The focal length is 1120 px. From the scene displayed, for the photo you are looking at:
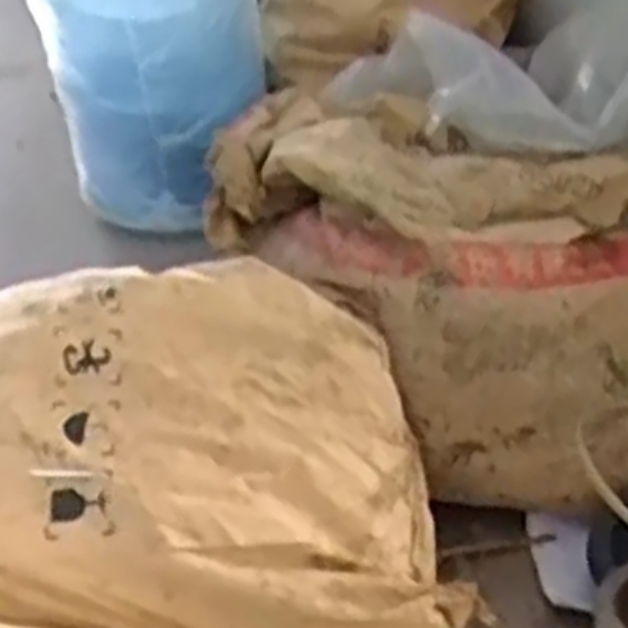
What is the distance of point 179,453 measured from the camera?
2.946ft

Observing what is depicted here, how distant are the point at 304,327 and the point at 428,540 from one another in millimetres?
215

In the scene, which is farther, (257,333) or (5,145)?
(5,145)

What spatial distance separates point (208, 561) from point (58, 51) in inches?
34.00

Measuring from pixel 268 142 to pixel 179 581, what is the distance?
0.498m

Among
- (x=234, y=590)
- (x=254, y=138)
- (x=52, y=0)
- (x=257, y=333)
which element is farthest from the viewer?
(x=52, y=0)

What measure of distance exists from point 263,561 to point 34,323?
28.5cm

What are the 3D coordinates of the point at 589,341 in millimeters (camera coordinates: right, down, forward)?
(259, 25, 1035)

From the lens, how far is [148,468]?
0.891 m

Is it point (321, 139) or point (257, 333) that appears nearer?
point (257, 333)

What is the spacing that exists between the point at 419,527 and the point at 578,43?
1.933 ft

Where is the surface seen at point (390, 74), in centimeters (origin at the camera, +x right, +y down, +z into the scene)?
(8.7, -26.5, 127.2)

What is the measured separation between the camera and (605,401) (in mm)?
1035

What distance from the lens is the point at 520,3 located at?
1593 mm

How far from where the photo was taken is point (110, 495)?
2.886 ft

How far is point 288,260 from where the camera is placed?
3.701ft

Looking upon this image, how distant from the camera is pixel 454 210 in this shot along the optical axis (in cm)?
107.4

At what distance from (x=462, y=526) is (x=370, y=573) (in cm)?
22.8

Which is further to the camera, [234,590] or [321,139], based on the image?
[321,139]

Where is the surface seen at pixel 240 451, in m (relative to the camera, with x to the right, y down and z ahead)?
(-0.059, 0.112, 0.915)

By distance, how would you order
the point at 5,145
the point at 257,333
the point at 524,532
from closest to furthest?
the point at 257,333 → the point at 524,532 → the point at 5,145

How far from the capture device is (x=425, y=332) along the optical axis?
998mm

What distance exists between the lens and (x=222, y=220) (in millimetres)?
1293
